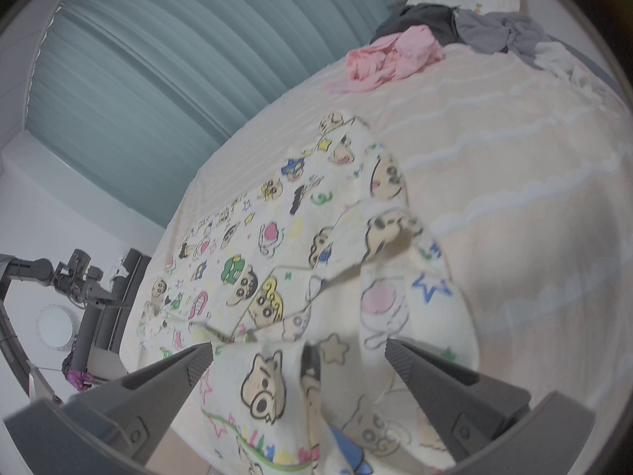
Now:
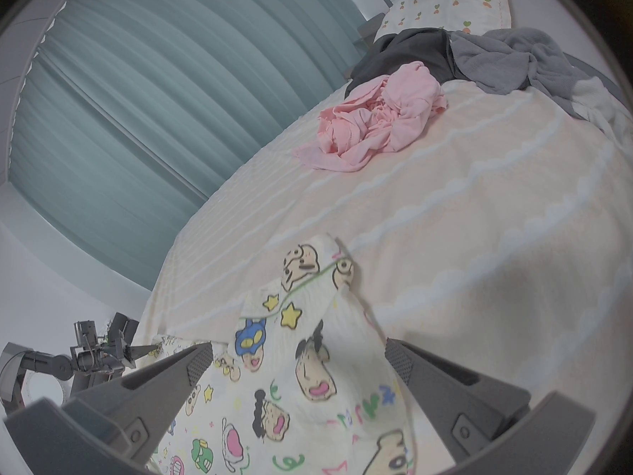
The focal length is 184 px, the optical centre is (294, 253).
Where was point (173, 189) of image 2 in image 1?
[197, 127]
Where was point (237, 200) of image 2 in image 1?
[268, 125]
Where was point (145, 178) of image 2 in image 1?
[171, 115]
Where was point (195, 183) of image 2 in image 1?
[220, 122]
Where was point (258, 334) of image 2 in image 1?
[297, 164]
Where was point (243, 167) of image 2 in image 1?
[270, 106]
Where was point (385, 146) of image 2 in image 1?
[393, 76]
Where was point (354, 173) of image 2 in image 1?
[369, 90]
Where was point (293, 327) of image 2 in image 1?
[324, 149]
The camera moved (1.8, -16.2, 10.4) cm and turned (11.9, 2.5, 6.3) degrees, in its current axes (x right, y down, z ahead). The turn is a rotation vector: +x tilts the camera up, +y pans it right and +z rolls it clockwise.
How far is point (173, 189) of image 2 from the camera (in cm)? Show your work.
In image 1: (197, 127)
Lens distortion: too large to triangulate
Depth by eye ≈ 123.2 cm
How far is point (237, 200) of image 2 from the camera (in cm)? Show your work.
In image 1: (268, 125)
Lens distortion: too large to triangulate
Depth by eye ≈ 60.6 cm
